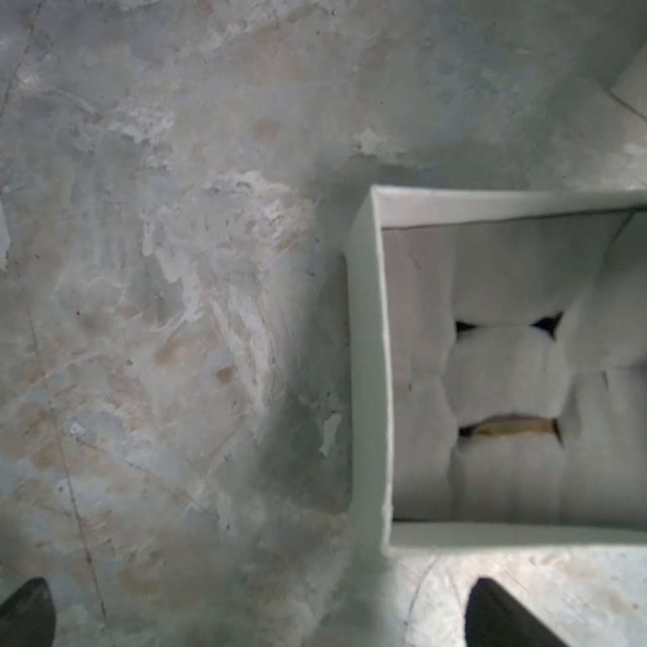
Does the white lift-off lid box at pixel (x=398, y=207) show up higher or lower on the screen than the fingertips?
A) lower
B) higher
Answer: B
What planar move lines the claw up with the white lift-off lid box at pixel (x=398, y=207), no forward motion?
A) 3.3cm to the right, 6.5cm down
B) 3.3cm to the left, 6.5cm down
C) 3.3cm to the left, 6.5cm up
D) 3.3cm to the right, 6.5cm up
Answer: D
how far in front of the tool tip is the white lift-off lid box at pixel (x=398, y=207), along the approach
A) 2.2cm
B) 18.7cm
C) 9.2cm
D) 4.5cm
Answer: D
